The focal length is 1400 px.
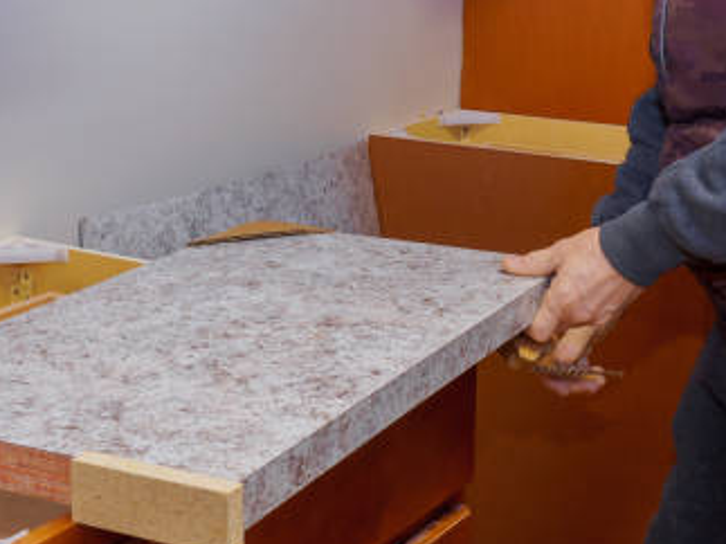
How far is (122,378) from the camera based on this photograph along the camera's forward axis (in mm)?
983

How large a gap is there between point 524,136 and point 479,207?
1.17 ft

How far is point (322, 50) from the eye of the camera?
2.04 m

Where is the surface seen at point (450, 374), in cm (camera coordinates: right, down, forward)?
(7, 8, 106)

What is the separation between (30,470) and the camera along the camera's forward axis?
2.84ft

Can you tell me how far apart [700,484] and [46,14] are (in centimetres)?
86

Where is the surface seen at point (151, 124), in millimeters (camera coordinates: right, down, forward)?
(-261, -182, 1729)

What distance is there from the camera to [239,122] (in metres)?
1.88

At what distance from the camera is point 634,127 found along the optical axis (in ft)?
4.95

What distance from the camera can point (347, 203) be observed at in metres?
2.09

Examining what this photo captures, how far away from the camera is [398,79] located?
2.25 meters

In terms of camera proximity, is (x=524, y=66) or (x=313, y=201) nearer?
(x=313, y=201)

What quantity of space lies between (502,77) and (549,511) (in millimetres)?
759

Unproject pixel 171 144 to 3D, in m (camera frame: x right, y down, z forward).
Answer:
(-0.24, -0.16, 1.77)

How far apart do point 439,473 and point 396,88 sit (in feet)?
3.51

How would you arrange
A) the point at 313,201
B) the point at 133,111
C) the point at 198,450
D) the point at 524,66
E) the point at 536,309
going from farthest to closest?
the point at 524,66 > the point at 313,201 > the point at 133,111 > the point at 536,309 > the point at 198,450

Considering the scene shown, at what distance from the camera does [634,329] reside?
192cm

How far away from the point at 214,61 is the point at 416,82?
1.86 ft

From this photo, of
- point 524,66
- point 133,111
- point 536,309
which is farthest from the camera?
point 524,66

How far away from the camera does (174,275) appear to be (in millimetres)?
1251

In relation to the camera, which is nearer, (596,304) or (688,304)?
(596,304)

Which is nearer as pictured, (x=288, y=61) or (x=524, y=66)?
(x=288, y=61)

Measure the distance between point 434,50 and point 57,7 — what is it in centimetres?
93
